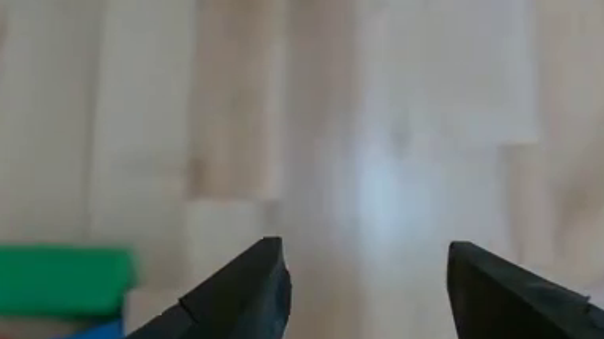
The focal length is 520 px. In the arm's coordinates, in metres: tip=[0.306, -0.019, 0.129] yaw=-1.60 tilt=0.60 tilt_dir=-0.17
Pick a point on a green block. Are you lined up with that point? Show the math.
Green block: at (45, 279)
Spot straight below the gripper: (316, 282)
Error right in the image ≈ -0.109 m
Error up in the image ≈ -0.001 m
Image right, in the arm's axes = (cos(yaw), sin(yaw)) = (cos(-1.60), sin(-1.60)) = (-0.029, -1.000)
Image up, in the arm's axes = (-sin(yaw), cos(yaw)) = (1.000, -0.029)
Move = error right · image right + error up · image up = -0.109 · (-0.029, -1.000) + (-0.001) · (1.000, -0.029) = (0.002, 0.109) m
Target = tip + move = (0.306, -0.019) + (0.002, 0.109) = (0.308, 0.090) m
Length of the move = √(0.002² + 0.109²) = 0.109 m
Lined up (within 0.02 m)? 0.109 ≥ 0.02, so no
